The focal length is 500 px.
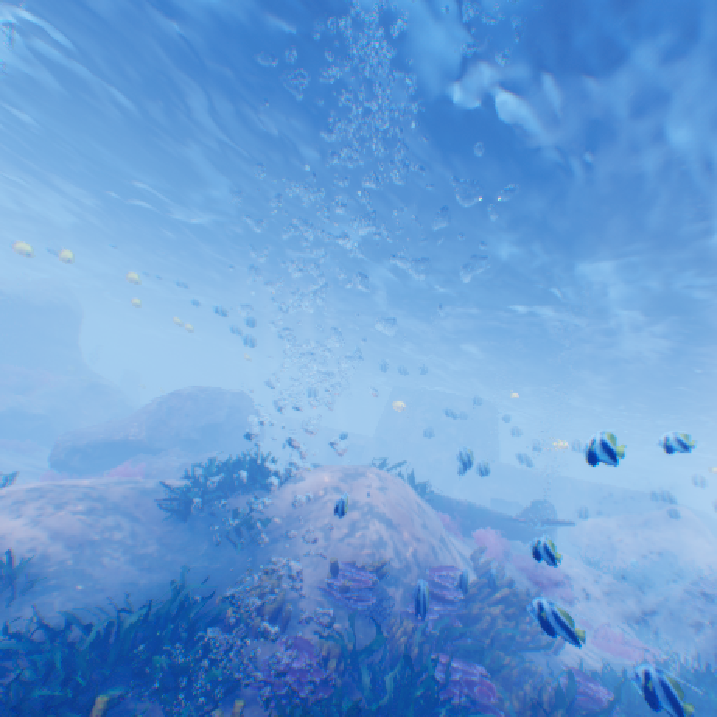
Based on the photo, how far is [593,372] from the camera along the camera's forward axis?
29.9m

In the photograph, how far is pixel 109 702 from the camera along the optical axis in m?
6.00

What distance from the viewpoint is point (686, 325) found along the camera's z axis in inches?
796

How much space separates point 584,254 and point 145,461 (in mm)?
17657

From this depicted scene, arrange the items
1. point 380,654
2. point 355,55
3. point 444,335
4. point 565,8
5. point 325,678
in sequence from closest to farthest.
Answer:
1. point 325,678
2. point 380,654
3. point 565,8
4. point 355,55
5. point 444,335

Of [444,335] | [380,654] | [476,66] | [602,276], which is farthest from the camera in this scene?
[444,335]

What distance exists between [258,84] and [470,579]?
550 inches

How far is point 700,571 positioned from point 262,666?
23.9 m

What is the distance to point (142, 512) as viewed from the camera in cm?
1098

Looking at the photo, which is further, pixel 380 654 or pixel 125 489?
pixel 125 489

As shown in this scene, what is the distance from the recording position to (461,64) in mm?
11343

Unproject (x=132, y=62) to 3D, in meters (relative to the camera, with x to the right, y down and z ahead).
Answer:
(-6.08, -7.98, 14.73)

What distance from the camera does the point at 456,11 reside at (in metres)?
10.2

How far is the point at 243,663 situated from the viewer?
7.07m

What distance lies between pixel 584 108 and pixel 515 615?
38.2 feet

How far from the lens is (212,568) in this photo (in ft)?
32.1

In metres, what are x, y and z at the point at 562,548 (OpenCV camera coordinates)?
(13.76, 12.81, 31.70)

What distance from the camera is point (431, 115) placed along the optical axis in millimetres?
13121

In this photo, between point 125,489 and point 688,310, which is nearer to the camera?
point 125,489

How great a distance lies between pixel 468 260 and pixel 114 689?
17921mm

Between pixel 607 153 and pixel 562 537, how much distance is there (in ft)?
88.7

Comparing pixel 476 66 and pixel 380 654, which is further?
pixel 476 66

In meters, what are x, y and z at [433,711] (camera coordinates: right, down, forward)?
(1.17, 5.47, 7.22)
